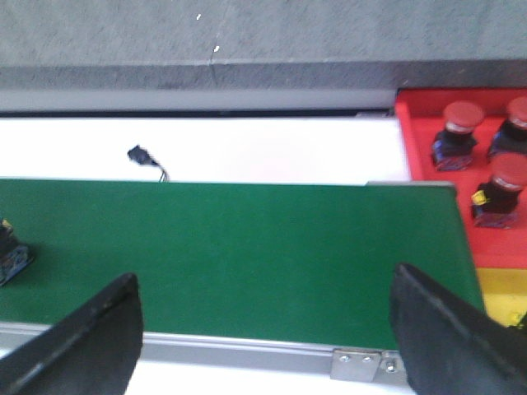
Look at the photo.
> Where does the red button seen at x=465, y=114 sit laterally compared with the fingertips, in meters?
0.200 meters to the right
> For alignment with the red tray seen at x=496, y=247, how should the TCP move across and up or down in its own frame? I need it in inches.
8.8 inches to the right / 4.8 inches down
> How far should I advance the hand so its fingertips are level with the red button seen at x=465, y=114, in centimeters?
31.5 centimeters
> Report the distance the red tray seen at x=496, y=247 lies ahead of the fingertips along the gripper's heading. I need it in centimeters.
25.5 centimeters
